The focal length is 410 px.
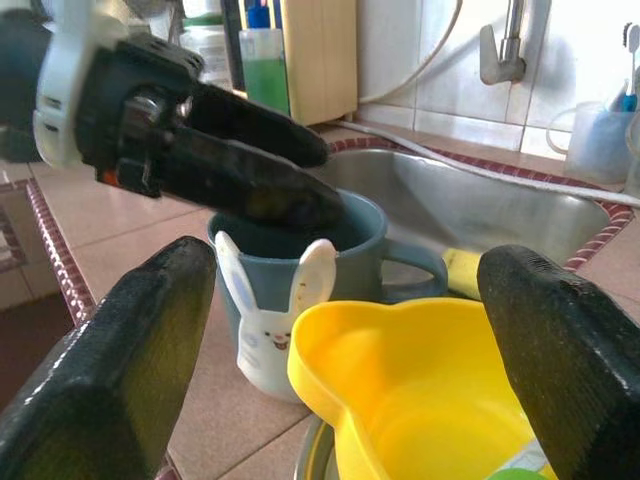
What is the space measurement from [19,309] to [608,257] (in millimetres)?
760

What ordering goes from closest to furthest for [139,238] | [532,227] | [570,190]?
[139,238], [570,190], [532,227]

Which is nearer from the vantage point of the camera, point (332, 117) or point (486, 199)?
point (486, 199)

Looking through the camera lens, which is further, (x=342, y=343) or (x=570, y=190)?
(x=570, y=190)

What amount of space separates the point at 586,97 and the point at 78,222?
2.010 ft

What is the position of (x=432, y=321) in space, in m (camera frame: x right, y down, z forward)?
(0.047, 0.036, 0.165)

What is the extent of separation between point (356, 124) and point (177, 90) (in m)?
0.605

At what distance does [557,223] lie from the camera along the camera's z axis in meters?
0.467

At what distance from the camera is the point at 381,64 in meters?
0.709

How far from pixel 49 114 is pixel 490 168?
50.6 centimetres

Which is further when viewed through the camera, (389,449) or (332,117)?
(332,117)

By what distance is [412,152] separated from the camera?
62.0 cm

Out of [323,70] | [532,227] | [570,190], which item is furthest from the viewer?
[323,70]

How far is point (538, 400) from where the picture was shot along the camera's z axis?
7.5cm

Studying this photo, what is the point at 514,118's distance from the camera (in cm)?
56.2

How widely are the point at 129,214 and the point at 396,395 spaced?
0.381 meters

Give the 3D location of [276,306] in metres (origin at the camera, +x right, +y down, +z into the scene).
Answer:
(-0.018, 0.030, 0.164)

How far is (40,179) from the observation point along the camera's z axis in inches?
22.74

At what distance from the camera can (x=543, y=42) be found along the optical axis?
503 millimetres

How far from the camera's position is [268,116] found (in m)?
0.196

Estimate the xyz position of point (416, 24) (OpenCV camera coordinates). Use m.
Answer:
(0.154, -0.331, 0.630)

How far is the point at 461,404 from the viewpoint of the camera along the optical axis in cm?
16.4

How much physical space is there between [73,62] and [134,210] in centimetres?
35.7
